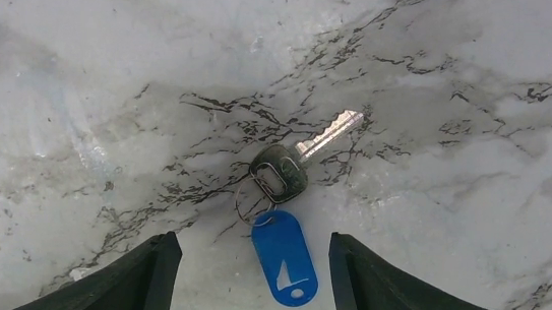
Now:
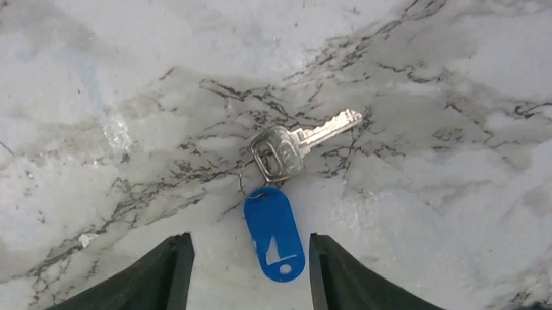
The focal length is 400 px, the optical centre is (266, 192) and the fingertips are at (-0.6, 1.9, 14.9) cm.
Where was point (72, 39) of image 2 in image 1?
[34, 62]
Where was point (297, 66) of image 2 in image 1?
[285, 68]
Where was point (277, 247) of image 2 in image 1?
[287, 271]
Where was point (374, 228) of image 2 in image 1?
[383, 233]
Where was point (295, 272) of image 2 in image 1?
[307, 296]
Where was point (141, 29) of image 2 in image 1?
[109, 45]
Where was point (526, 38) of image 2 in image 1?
[536, 12]
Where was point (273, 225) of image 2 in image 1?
[283, 249]
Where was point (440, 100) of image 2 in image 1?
[445, 90]
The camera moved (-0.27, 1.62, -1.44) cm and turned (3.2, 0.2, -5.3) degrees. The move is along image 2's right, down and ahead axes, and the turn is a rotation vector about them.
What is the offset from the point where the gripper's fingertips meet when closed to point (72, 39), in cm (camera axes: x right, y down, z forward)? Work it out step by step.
Same point in image 1: (34, 62)
Lens distortion: small
Without the rotation = (34, 62) rotated by (-3.2, -0.2, 5.3) degrees = (48, 66)
Parallax in y = 66 − 39 = 27 px
Pixels from centre = 66 − 192 = -126 px
Depth = (focal length × move down − pixels from centre × move ahead) / parallax = (400 × 1.62 − (-126) × (-1.44)) / 27 = (648 − 181.44) / 27 = 466.56 / 27 = 17.3 cm
Right of the camera = (x − centre x) × depth / focal length = (72 − 266) × 17.3 / 400 = -8.4 cm
Down from the camera = (y − centre y) × depth / focal length = (39 − 192) × 17.3 / 400 = -6.6 cm
Offset = (right, down, depth) − fingertips = (-8.4, -6.6, 17.3) − (-0.6, 1.9, 14.9) = (-7.8, -8.5, 2.4) cm
Between the fingers? no
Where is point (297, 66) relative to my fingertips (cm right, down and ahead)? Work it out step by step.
Same point in image 1: (285, 68)
Lens distortion: small
Without the rotation = (285, 68) rotated by (-3.2, -0.2, 5.3) degrees = (293, 94)
Parallax in y = 94 − 66 = 28 px
Pixels from centre = 94 − 192 = -98 px
Depth = (focal length × move down − pixels from centre × move ahead) / parallax = (400 × 1.62 − (-98) × (-1.44)) / 28 = (648 − 141.12) / 28 = 506.88 / 28 = 18.1 cm
Right of the camera = (x − centre x) × depth / focal length = (297 − 266) × 18.1 / 400 = 1.4 cm
Down from the camera = (y − centre y) × depth / focal length = (66 − 192) × 18.1 / 400 = -5.7 cm
Offset = (right, down, depth) − fingertips = (1.4, -5.7, 18.1) − (-0.6, 1.9, 14.9) = (2.0, -7.6, 3.2) cm
Between the fingers? no
